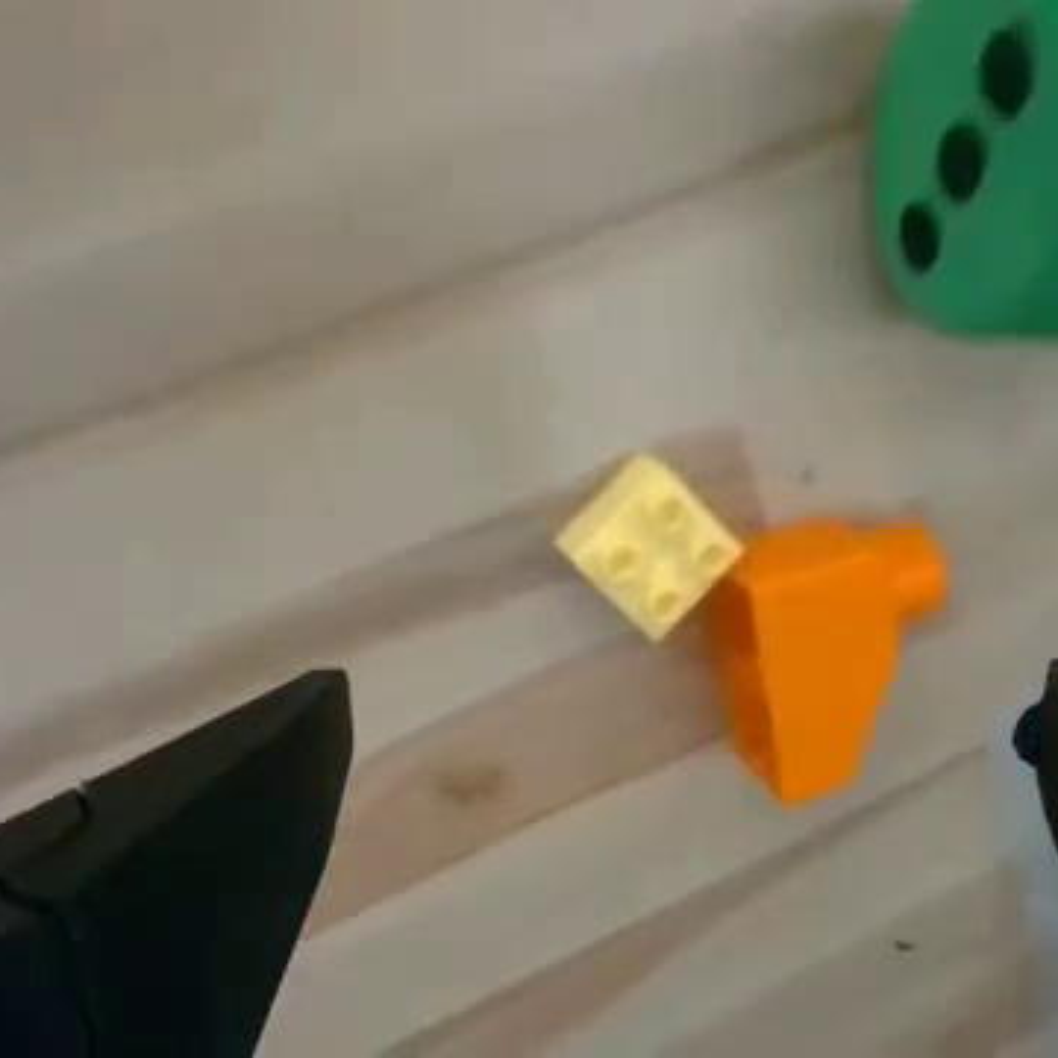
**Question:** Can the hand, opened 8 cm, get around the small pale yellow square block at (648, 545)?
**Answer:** yes

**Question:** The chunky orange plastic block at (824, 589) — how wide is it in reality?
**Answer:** 4.9 cm

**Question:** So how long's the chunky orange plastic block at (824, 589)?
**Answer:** 6.9 cm

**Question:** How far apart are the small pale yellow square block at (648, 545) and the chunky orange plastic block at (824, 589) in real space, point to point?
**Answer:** 4.4 cm

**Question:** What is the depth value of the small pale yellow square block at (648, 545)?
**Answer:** 22.6 cm

